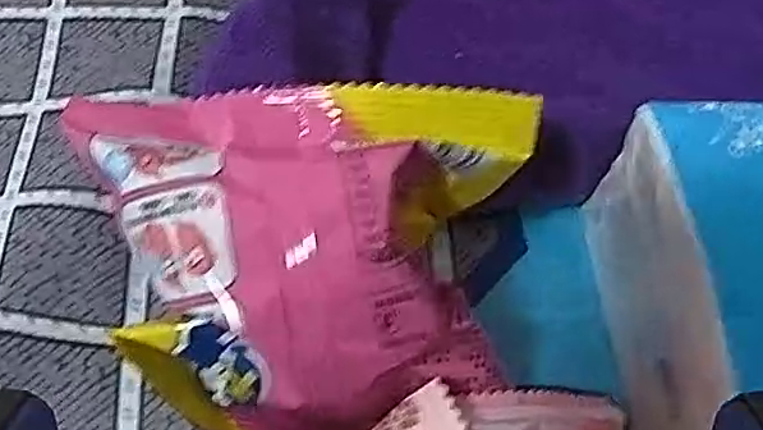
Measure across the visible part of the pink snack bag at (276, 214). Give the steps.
Physical size ≈ 7.7 cm
Edges: (226, 94), (366, 428)
Size in pixels = sqrt((366 - 226)^2 + (428 - 94)^2) = 362 px
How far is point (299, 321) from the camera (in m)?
0.14
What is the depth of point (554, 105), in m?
0.21
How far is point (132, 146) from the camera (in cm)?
15.5
